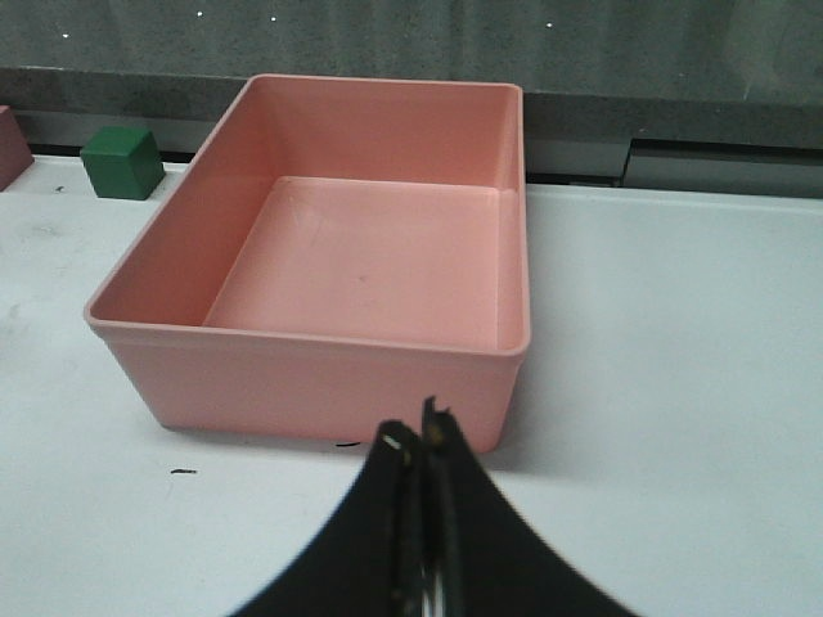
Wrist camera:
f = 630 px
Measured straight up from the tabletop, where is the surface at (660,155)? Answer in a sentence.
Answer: It's 3.4 cm up.
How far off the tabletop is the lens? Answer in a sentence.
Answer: The camera is at 33.9 cm.
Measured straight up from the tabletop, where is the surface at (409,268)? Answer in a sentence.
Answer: It's 0.0 cm up.
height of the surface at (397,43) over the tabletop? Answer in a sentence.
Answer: It's 9.3 cm up.
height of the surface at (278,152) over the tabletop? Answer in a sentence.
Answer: Its height is 3.2 cm.
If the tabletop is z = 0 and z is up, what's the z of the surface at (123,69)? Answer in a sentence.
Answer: It's 9.5 cm up.
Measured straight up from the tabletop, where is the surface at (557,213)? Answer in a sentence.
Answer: Its height is 0.0 cm.
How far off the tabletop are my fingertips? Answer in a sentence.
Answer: I'd estimate 23.7 cm.
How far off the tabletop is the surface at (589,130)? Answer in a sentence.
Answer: Its height is 6.0 cm.
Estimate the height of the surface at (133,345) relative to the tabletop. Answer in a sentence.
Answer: It's 8.6 cm up.
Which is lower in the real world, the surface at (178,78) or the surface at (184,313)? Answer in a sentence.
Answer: The surface at (184,313) is lower.
